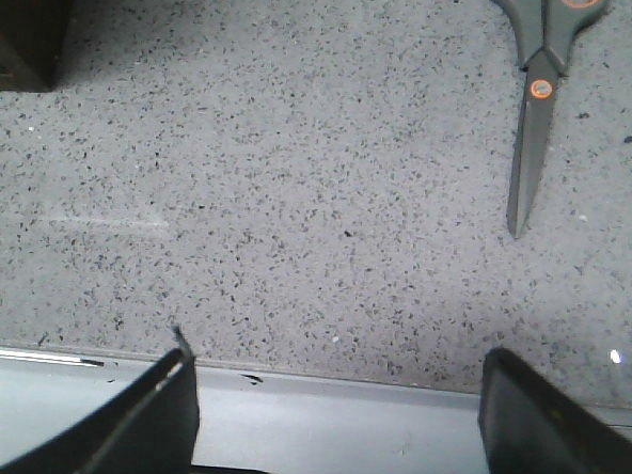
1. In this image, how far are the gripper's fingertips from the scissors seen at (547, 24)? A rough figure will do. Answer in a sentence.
The straight-line distance between the gripper tips and the scissors seen at (547, 24) is 10 in.
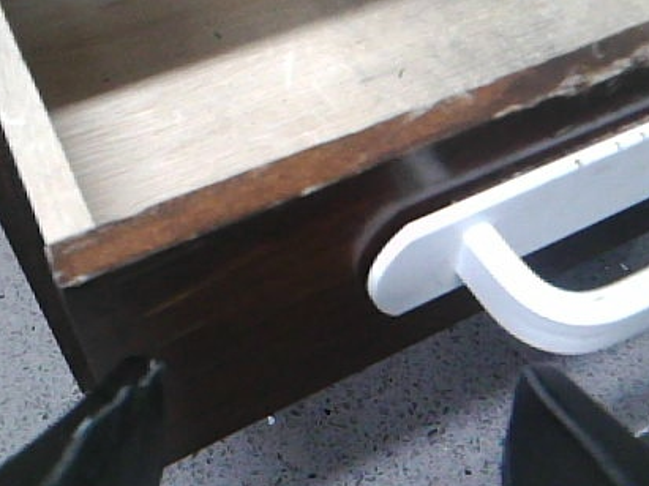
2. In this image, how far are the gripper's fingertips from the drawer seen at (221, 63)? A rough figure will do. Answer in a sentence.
The straight-line distance between the gripper tips and the drawer seen at (221, 63) is 7 in.
